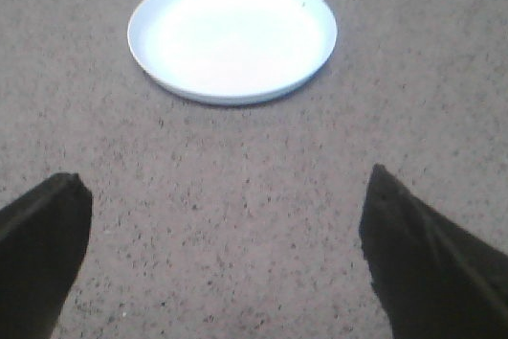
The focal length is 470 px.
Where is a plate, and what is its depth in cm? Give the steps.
Position in the image: (228, 37)
Edge pixels: (128, 37), (336, 37)
Apparent size = 336 - 128 = 208 px
Physical size ≈ 18.0 cm
Distance = focal length × physical size / apparent size = 470 × 18.0 / 208 = 40.7 cm
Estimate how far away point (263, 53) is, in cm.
41.8
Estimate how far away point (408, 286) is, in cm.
9.0
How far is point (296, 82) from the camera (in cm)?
36.7
